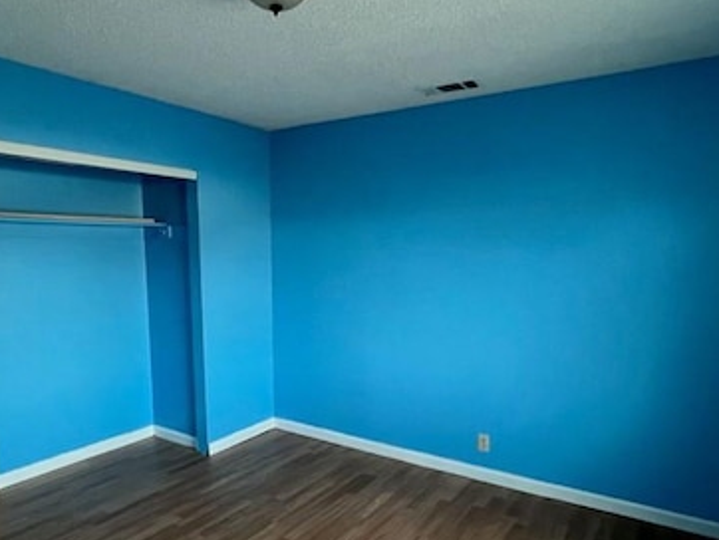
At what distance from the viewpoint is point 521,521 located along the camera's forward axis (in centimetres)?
285

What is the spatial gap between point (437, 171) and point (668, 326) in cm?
160

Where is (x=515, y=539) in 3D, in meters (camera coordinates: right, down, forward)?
(0.82, 1.45, 2.66)

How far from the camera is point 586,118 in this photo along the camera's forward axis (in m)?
3.05

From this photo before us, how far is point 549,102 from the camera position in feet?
10.3

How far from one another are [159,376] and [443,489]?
235 centimetres

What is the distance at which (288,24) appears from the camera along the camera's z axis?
2207 mm

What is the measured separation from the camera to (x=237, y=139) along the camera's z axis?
3875mm

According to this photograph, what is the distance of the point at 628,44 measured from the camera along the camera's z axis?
2561mm

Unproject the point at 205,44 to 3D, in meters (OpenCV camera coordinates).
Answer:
(-0.71, -0.99, 2.37)

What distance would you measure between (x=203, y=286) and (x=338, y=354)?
1147 millimetres

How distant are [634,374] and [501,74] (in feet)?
5.81

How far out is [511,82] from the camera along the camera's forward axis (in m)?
3.08

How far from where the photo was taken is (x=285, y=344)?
4.19 meters

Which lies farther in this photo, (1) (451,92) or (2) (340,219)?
(2) (340,219)

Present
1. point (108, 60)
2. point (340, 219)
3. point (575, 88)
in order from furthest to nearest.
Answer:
point (340, 219) → point (575, 88) → point (108, 60)

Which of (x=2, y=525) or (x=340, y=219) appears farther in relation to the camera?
(x=340, y=219)

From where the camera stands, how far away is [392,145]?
367cm

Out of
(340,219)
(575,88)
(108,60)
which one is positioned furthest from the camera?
(340,219)

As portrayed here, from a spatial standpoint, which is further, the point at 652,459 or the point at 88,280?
the point at 88,280

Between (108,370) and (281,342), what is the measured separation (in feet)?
4.50

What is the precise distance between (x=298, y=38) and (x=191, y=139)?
56.3 inches

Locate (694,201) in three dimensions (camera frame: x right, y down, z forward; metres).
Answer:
(1.65, -0.31, 2.79)
